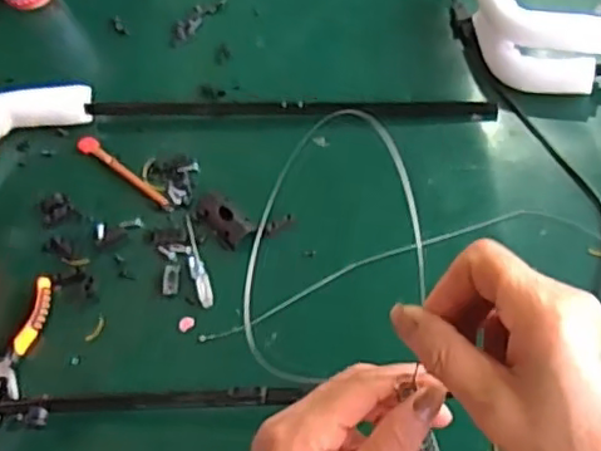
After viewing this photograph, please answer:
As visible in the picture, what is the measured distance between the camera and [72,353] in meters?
0.84

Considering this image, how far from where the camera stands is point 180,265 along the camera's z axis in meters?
0.86

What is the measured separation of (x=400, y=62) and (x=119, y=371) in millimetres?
516

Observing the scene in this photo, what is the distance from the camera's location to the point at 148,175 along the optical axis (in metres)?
0.94

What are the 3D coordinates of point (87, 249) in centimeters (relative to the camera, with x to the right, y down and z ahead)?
(-23.3, 2.9, 90.1)

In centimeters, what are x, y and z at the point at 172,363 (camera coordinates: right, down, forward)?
(-12.8, 14.9, 81.1)

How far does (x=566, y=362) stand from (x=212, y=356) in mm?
608

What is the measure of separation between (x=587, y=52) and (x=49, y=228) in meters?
0.68

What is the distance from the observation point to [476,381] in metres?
0.26

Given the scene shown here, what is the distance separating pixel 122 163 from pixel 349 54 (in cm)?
32.4

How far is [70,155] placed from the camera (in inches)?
38.84

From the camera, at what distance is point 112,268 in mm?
878

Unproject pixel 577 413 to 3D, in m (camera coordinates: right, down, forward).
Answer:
(0.098, 0.067, 0.234)

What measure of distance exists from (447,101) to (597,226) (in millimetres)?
257

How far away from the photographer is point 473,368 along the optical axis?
0.861ft

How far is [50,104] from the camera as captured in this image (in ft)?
3.28

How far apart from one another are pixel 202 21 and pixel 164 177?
26.6 cm

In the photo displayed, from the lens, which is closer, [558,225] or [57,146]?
[558,225]

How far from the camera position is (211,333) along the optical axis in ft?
2.68
